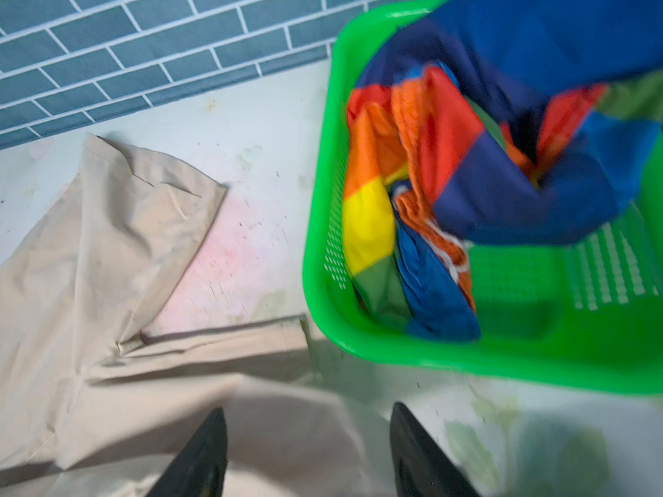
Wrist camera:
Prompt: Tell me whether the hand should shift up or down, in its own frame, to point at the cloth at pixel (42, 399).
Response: down

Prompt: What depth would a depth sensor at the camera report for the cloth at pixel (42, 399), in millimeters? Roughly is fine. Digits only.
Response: 333

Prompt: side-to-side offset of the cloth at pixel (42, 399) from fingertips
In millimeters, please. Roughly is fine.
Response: left by 304

